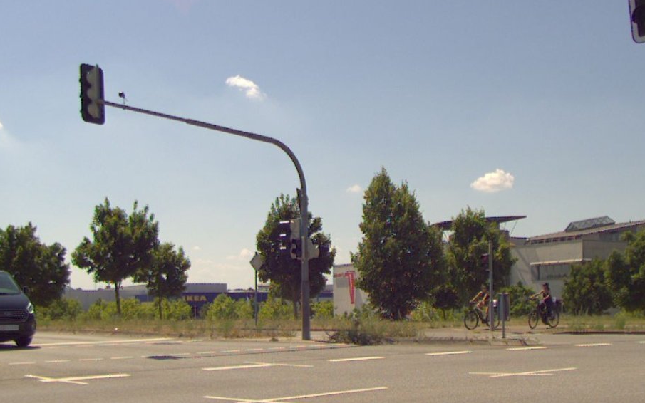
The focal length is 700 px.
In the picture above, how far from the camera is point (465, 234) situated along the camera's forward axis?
155ft

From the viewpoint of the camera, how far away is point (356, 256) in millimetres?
38942

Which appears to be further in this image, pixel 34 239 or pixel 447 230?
pixel 34 239

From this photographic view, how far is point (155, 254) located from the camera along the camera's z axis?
5502 cm

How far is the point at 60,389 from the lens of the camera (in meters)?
9.01

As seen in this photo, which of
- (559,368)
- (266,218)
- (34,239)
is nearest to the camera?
(559,368)

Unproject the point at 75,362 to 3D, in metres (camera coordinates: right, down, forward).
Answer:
(-4.36, 2.72, 11.98)

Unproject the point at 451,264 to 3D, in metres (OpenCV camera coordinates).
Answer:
(8.47, 4.01, 46.62)

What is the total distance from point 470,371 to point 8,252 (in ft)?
169

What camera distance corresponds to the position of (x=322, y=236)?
46971 mm

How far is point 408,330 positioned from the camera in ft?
64.4

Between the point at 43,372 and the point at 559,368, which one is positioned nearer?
the point at 43,372

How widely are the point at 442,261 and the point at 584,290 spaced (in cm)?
1678

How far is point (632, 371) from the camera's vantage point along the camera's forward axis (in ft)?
41.2

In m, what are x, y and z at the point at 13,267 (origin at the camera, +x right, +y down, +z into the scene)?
(-25.40, 5.12, 56.43)

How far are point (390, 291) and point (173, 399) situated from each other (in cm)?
3108

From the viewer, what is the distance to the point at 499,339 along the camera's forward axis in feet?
62.5

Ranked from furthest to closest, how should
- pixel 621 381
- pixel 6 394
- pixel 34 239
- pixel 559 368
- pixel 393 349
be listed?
pixel 34 239 → pixel 393 349 → pixel 559 368 → pixel 621 381 → pixel 6 394

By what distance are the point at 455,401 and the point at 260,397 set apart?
2.51m

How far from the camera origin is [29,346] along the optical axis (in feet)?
50.6

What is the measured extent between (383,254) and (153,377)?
29.1 metres

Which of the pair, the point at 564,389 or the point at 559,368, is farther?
the point at 559,368

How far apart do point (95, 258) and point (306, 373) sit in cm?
3800
